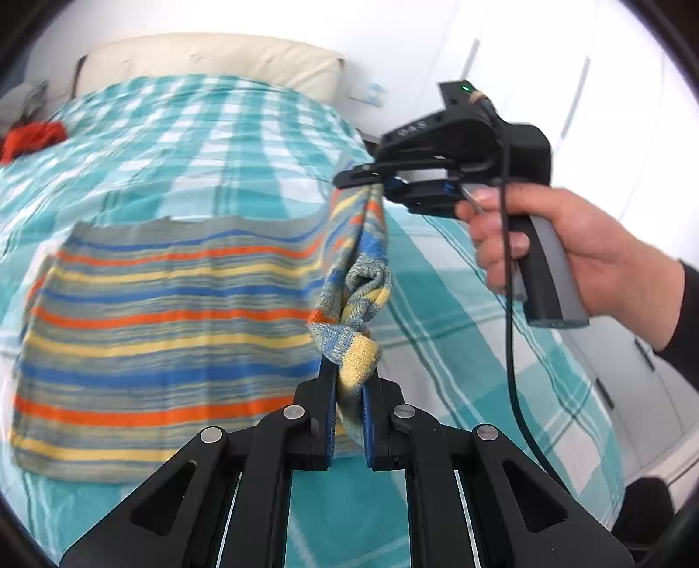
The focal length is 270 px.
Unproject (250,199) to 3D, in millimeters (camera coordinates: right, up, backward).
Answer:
(-133, 126, -347)

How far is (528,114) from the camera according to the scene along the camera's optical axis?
2.648 feet

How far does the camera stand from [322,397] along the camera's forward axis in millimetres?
88

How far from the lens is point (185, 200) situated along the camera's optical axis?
29.6cm

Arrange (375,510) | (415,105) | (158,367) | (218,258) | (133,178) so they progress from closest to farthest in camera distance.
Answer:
(375,510)
(158,367)
(218,258)
(133,178)
(415,105)

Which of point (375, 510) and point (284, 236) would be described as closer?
point (375, 510)

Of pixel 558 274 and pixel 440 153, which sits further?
pixel 440 153

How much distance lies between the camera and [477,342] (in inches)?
10.64

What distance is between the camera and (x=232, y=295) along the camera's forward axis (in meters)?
0.219

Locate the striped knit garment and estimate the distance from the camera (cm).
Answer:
[175, 315], 18.5 cm

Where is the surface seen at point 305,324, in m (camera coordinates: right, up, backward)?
(-0.034, -0.030, -0.223)

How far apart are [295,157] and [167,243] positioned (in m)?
0.498

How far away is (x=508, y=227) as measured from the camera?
0.164 meters

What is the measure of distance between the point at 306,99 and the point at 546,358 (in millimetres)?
1481

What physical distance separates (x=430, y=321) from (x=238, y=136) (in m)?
0.768

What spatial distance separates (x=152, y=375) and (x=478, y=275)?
413 millimetres

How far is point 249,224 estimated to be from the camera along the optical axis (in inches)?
11.07

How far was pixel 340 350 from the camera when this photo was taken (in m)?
0.104
